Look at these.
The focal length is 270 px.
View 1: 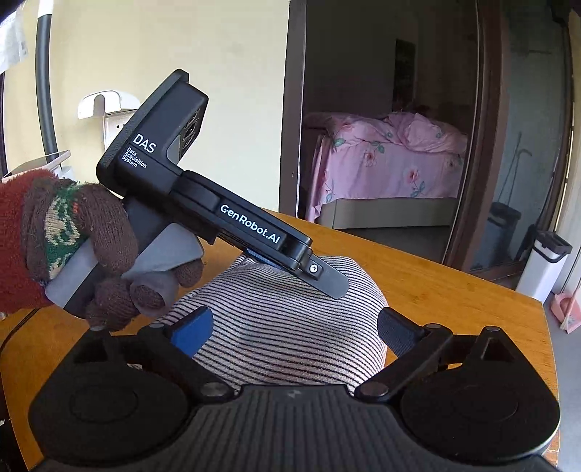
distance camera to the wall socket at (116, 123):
17.4 inches
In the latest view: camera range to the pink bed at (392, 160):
52.8 inches
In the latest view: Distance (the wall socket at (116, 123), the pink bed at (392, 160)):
50.8 inches
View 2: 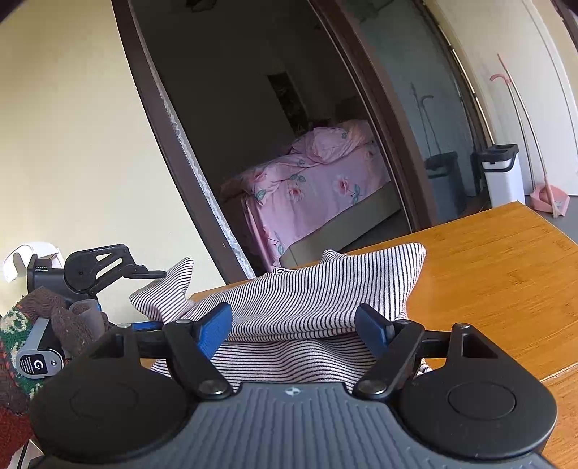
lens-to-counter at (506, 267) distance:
7.3 inches
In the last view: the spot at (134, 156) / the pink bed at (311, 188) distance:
40.7 inches
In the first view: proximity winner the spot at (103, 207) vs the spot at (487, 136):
The spot at (103, 207)
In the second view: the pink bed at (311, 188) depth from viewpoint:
55.5 inches
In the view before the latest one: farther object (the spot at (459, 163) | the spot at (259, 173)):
The spot at (459, 163)
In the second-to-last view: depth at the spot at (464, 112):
88.7 inches
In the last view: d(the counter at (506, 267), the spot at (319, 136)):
52.9 inches
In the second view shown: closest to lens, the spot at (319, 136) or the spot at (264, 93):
The spot at (319, 136)
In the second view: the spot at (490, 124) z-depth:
46.0 inches
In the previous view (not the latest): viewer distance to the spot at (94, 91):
15.3 inches
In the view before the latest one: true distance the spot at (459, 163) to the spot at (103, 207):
70.7 inches
